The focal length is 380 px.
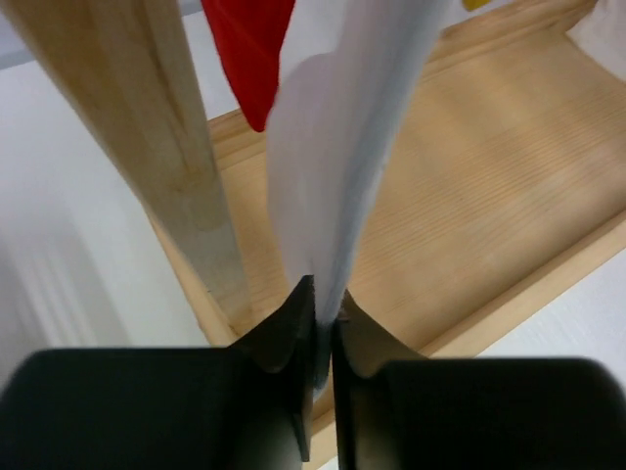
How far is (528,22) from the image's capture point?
0.387 meters

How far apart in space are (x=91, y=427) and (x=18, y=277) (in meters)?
0.318

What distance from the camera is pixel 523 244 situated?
326 mm

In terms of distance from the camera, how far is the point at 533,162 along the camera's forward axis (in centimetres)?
35.8

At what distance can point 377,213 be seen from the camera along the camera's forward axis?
32.1 cm

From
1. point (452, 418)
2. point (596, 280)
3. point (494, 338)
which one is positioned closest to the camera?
point (452, 418)

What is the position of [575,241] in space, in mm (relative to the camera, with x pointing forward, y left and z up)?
(332, -226, -5)

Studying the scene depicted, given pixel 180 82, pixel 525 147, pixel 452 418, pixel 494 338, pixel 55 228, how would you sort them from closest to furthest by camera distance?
pixel 452 418 < pixel 180 82 < pixel 494 338 < pixel 55 228 < pixel 525 147

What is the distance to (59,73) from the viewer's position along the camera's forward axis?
0.146 feet

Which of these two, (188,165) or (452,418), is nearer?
(452,418)

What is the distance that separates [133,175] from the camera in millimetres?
68

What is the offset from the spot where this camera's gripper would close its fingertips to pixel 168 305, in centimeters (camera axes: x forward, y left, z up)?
(13.2, 11.1, -3.3)

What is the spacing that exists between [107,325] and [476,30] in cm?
40.0

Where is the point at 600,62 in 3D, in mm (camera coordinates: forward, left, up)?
(414, -309, 190)

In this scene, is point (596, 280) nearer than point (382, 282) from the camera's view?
No

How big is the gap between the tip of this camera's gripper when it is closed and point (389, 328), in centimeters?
15.8

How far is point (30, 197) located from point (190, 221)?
284mm

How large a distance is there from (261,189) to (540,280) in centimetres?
22.0

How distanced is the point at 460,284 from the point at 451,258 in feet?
0.072

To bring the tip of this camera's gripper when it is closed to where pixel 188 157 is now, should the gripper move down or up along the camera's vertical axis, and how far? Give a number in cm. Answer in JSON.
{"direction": "up", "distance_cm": 3.4}

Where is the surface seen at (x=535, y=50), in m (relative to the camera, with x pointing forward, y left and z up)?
(0.411, -0.237, 0.201)

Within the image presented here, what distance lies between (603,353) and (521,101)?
24.5 cm

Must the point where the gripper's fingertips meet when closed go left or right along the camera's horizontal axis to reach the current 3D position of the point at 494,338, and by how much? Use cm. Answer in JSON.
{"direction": "right", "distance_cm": 11.4}

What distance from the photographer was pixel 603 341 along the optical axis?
30.7cm

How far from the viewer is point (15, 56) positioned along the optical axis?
0.346 m

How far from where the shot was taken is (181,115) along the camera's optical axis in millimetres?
60
